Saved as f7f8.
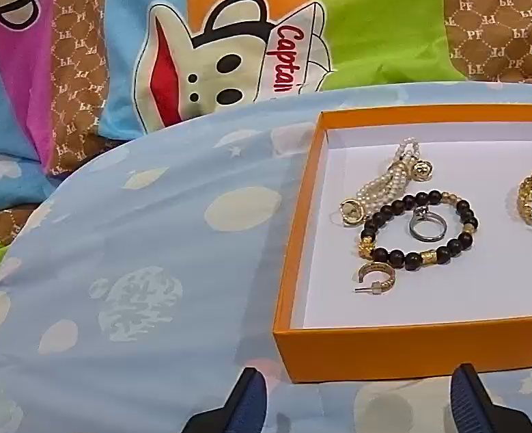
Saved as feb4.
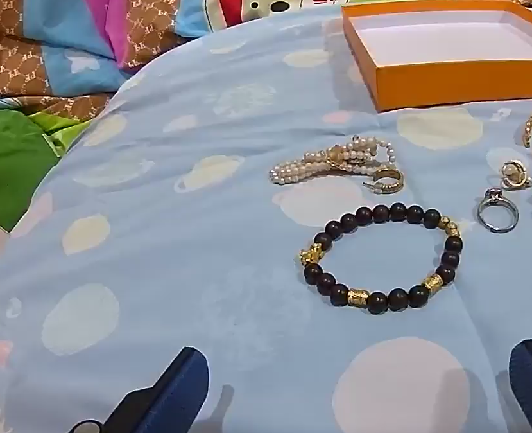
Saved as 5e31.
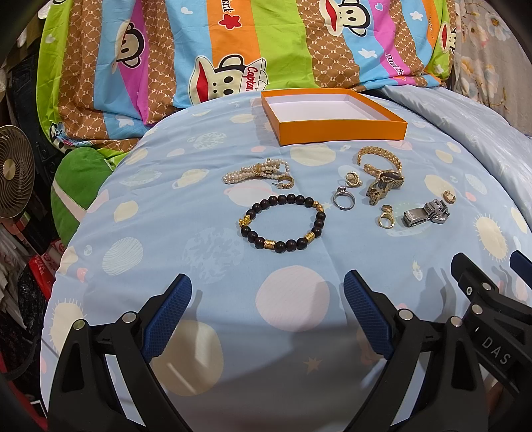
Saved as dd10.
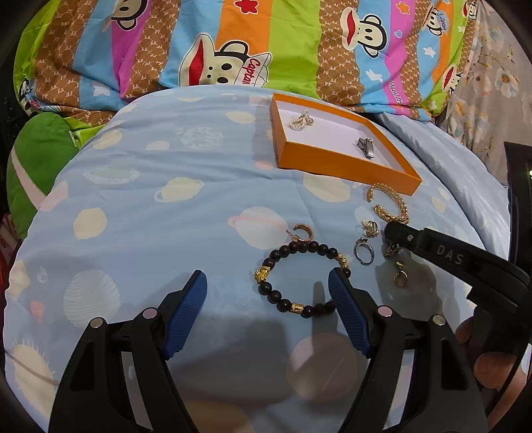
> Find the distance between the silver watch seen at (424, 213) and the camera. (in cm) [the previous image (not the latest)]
14.9 cm
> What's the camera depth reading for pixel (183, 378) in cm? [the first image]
17.3 cm
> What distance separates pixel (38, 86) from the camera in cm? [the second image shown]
50.5 cm
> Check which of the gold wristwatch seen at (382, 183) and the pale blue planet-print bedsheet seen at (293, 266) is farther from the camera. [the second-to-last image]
The gold wristwatch
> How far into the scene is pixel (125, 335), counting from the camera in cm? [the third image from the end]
16.8 cm
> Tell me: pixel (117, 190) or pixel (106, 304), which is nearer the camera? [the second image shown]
Pixel (106, 304)
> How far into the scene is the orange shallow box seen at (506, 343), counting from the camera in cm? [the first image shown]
12.4 cm
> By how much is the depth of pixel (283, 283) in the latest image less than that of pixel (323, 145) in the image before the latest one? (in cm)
11.0 cm
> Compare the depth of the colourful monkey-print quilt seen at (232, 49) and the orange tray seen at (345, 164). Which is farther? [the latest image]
The colourful monkey-print quilt
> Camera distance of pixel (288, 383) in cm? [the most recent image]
8.8 cm
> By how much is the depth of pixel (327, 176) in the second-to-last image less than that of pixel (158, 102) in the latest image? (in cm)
8.4 cm
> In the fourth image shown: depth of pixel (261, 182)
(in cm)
19.3 cm
